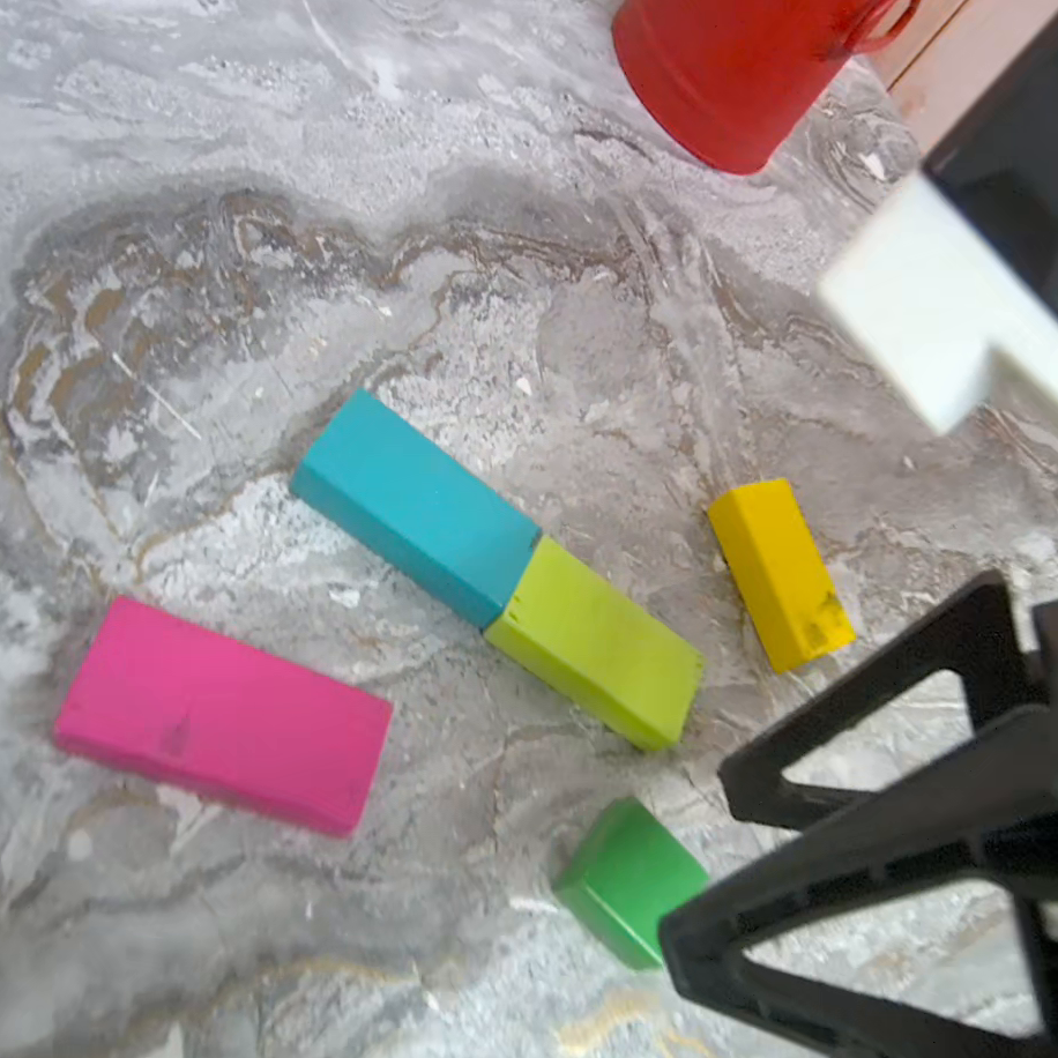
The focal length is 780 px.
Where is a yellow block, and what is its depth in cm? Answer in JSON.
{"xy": [787, 589], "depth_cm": 25.7}
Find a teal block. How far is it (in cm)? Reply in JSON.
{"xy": [379, 478], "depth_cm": 19.3}
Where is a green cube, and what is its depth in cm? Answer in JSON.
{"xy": [633, 873], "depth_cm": 19.3}
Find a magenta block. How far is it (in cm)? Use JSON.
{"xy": [186, 709], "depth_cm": 15.6}
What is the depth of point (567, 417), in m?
0.25
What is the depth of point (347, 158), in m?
0.24
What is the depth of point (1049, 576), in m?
0.38
